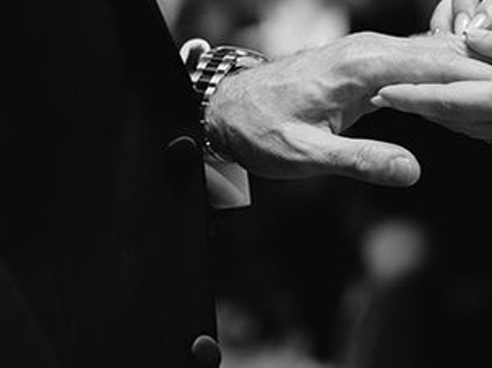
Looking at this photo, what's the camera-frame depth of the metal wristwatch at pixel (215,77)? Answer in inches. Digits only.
51.4

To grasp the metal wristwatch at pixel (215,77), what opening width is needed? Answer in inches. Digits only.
1.6

